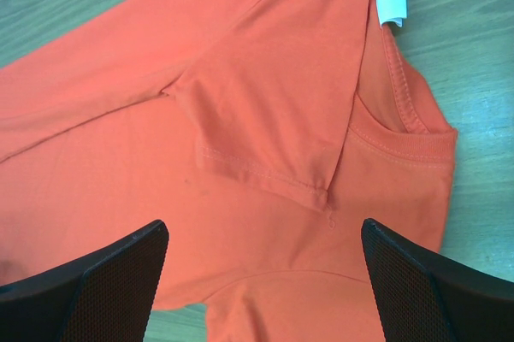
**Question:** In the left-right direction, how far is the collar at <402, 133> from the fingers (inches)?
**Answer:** 3.9 in right

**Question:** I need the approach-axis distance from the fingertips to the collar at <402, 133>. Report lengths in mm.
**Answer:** 101 mm

